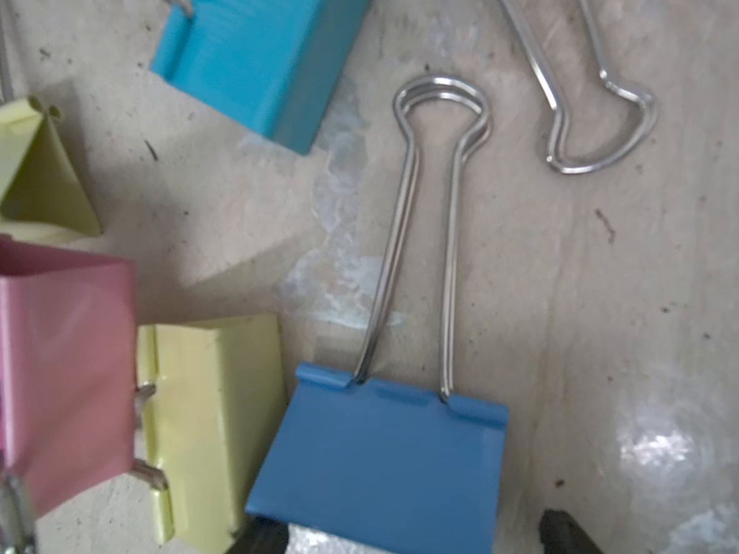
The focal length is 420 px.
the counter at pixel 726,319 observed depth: 82 mm.
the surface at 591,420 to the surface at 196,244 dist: 109 mm.
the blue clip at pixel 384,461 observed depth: 90 mm.
